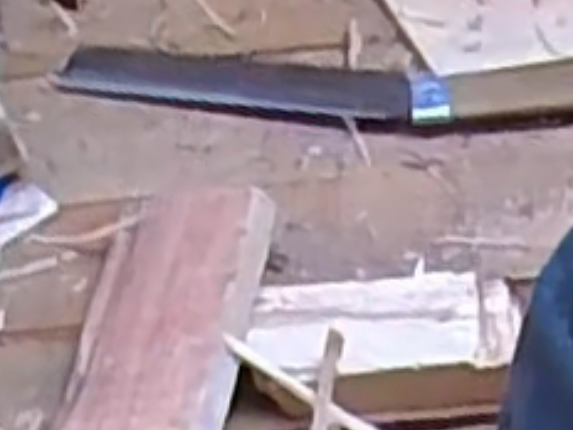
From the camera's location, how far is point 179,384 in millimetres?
621

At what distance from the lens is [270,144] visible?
29.92 inches

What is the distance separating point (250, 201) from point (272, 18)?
0.535 feet

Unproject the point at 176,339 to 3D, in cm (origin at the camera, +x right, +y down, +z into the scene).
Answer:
(-4.6, 5.3, 63.5)

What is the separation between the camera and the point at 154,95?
2.602 feet

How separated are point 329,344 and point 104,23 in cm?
27.7

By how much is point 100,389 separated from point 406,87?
0.779 feet

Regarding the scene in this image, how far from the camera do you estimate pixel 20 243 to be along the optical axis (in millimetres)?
730

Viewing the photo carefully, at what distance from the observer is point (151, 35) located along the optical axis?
82.6 cm

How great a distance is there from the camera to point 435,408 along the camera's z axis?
643mm

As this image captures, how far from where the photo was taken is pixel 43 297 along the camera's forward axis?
71.3cm

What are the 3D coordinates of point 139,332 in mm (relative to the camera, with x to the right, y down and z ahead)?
(-63, 51, 652)

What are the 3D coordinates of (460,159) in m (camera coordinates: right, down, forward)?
(0.086, -0.027, 0.742)

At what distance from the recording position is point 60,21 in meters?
0.826

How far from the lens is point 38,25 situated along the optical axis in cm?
82.9
